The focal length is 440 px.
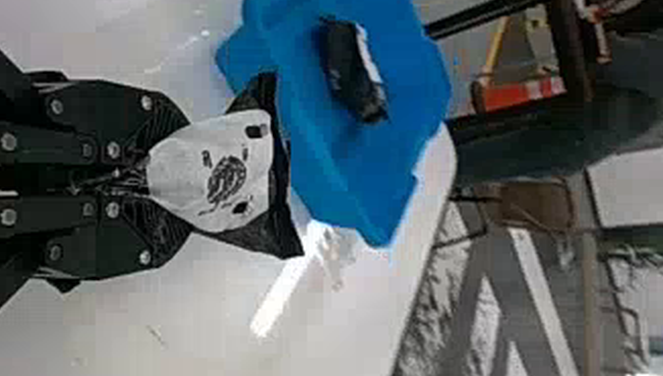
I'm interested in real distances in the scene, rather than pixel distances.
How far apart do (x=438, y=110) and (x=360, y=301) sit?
0.258 meters

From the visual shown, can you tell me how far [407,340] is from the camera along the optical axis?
2.140m

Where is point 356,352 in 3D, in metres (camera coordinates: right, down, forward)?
(0.027, 0.173, 0.468)

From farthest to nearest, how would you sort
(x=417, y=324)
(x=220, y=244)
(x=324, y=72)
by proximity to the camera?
(x=417, y=324)
(x=324, y=72)
(x=220, y=244)

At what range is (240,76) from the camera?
34.8 centimetres

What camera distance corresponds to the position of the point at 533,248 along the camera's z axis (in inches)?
178.46

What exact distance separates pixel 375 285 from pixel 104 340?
31.5 centimetres

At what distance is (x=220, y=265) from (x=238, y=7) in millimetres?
224

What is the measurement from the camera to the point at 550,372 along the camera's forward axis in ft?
14.154

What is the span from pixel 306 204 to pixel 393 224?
0.084 metres

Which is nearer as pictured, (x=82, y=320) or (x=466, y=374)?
(x=82, y=320)

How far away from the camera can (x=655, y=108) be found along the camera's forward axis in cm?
129.1

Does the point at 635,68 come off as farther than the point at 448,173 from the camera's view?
Yes

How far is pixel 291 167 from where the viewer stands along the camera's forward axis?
391 millimetres

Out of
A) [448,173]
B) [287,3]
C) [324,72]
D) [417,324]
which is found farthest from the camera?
[417,324]

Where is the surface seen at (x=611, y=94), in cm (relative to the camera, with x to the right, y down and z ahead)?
(85.6, -28.7, 132.4)

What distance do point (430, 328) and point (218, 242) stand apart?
221.9 centimetres

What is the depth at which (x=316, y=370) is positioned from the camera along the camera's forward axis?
41.2cm

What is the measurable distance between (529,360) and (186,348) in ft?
13.721

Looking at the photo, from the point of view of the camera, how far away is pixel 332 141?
0.478 meters

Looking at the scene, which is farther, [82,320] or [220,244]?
[220,244]

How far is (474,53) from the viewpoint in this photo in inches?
165.98

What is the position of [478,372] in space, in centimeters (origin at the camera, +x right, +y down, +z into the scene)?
(93.8, 118.0, 281.8)
